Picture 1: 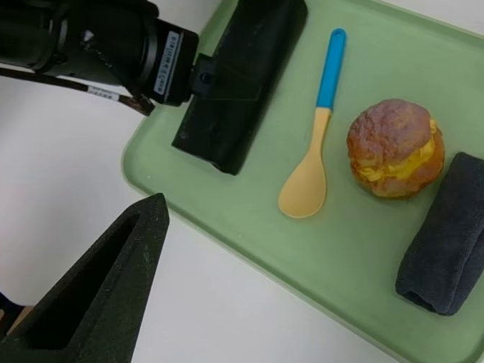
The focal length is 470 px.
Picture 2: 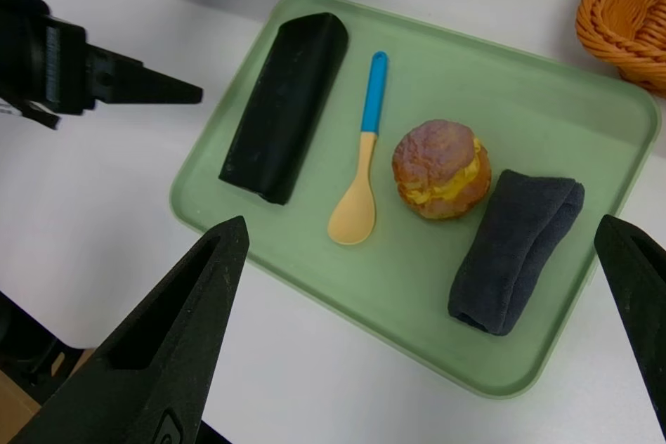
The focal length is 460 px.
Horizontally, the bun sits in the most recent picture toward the right.
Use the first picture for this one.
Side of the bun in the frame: right.
